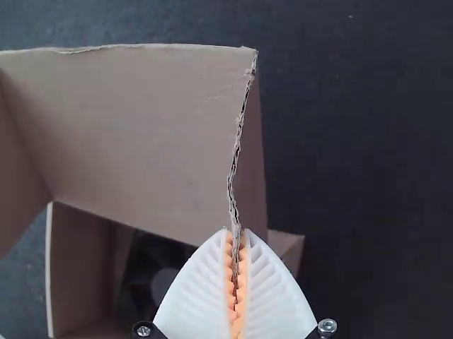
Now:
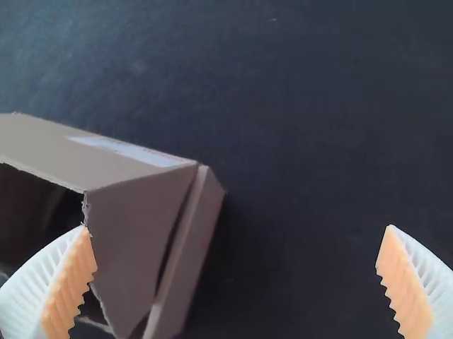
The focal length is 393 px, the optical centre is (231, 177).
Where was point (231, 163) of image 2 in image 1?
[316, 206]
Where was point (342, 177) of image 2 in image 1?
[433, 220]
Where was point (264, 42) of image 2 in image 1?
[342, 46]
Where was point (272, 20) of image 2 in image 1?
[348, 15]
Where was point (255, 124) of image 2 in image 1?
[341, 159]
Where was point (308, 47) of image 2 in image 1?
[395, 53]
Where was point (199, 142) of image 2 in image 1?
[278, 181]
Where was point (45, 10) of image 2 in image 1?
[71, 13]
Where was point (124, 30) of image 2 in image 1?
[169, 35]
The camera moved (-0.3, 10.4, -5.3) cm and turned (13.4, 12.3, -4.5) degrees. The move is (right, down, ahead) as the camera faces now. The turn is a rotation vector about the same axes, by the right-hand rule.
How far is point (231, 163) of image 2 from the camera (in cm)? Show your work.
Match in image 1: (316, 206)
Lens distortion: small
With the camera's turn undone = (316, 206) rotated by (-13.4, -12.3, 4.5) degrees = (226, 304)
Disparity in y = 304 − 163 = 141 px
Pixels from centre = 304 − 177 = 127 px
Depth = (focal length × move down − pixels from centre × move ahead) ÷ disparity = (393 × 10.4 − 127 × (-5.3)) ÷ 141 = (4087.2 − (-673.1)) ÷ 141 = 4760.3 ÷ 141 = 33.8 cm
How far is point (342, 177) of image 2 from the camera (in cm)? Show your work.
Match in image 1: (433, 220)
Lens distortion: too large to triangulate
Depth by eye ≈ 32.0 cm
